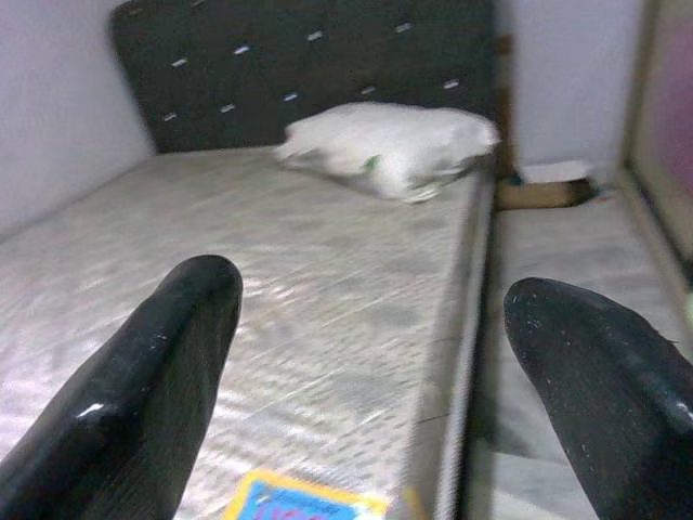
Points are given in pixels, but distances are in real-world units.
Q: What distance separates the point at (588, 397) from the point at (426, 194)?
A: 1004 millimeters
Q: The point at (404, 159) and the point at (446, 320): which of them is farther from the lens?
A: the point at (404, 159)
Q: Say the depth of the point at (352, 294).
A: 777 millimeters
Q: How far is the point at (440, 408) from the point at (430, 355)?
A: 77 millimeters
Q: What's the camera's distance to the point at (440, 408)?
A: 573 millimeters
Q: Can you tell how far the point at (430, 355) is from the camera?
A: 623 millimeters
